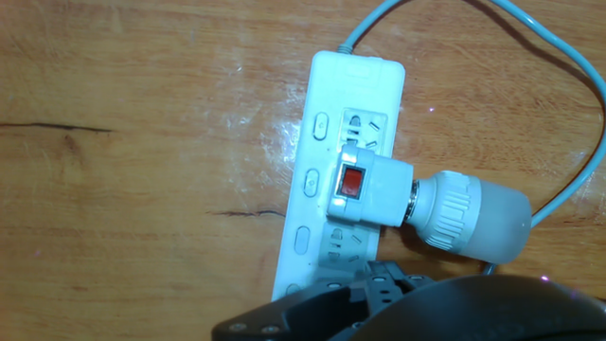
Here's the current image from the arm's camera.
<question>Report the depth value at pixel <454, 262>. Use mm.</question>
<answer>Roughly 337 millimeters</answer>
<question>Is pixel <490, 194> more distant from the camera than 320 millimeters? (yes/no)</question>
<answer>No</answer>
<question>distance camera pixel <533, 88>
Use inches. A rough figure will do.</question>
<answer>Roughly 14 inches</answer>
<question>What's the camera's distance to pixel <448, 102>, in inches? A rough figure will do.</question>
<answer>Roughly 14 inches</answer>
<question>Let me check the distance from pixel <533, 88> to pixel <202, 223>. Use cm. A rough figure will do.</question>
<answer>Roughly 29 centimeters</answer>
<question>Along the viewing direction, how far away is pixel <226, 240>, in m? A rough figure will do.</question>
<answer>Roughly 0.34 meters</answer>
